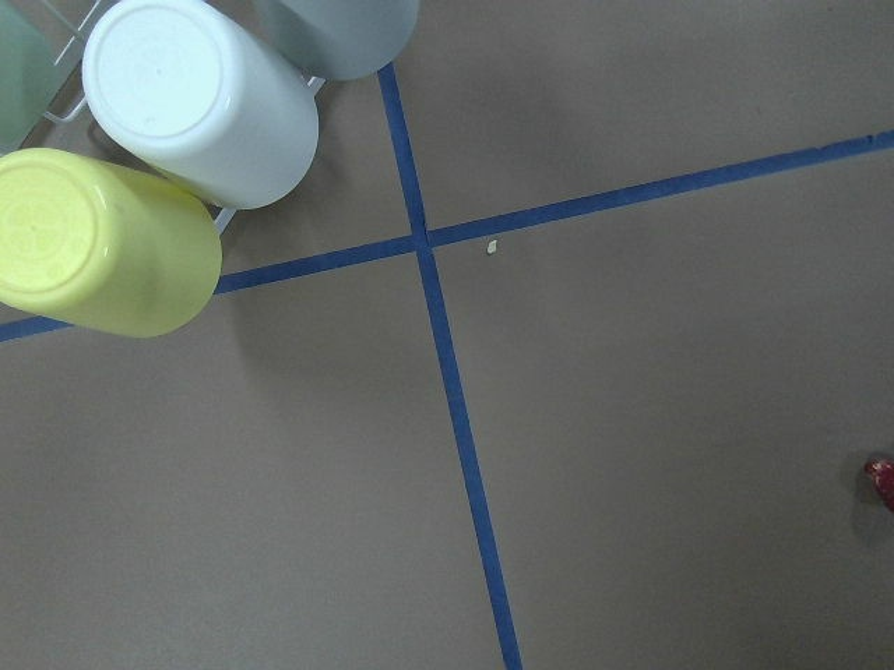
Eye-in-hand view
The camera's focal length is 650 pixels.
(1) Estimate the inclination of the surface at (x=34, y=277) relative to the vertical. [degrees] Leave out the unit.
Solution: 86
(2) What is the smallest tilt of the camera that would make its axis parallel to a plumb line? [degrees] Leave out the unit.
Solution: 1
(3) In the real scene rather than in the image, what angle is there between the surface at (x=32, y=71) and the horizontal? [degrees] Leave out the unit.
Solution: 81
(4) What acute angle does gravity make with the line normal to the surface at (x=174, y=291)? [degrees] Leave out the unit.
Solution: 83
